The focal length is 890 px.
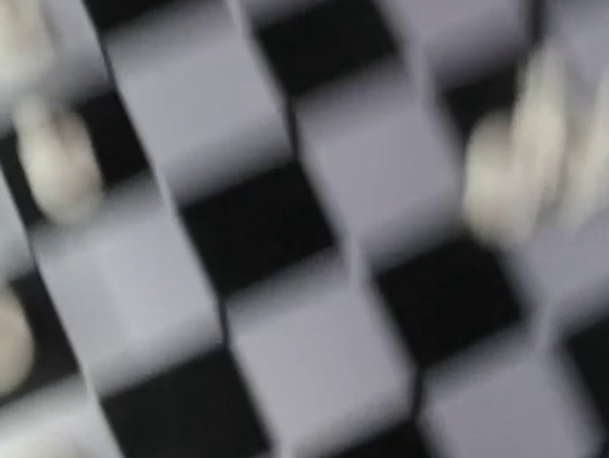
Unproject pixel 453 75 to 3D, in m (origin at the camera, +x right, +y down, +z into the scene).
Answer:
(0.035, -0.036, 0.206)

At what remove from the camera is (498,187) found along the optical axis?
0.198 metres

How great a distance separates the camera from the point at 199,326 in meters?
0.192

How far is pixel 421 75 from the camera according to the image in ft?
0.675

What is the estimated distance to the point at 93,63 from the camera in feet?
0.658

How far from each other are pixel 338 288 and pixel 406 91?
49 mm

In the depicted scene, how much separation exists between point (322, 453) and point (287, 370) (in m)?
0.020

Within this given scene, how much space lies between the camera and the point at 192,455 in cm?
18.8

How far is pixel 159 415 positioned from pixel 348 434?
0.041m

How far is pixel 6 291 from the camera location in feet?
0.624

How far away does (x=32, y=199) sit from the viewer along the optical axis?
194mm

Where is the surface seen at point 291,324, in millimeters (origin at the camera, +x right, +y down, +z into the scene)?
(-3, 21, 194)

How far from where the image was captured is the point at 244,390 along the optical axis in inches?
7.51

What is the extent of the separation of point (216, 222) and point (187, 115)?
25mm

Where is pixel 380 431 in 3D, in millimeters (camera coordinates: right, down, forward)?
(17, 44, 192)

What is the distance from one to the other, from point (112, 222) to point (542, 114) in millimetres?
102

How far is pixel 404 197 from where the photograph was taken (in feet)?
0.658
